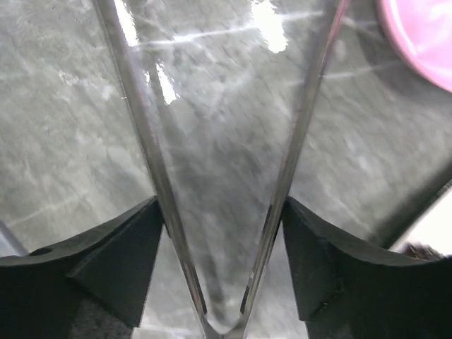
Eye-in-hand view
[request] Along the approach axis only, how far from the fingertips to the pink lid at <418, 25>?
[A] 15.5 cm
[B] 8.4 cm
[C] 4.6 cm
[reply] C
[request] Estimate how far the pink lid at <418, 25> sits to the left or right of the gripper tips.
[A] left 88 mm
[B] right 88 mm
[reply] B
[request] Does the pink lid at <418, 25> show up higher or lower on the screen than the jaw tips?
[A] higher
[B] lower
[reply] A
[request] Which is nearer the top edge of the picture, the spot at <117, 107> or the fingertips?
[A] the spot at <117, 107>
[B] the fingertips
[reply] A
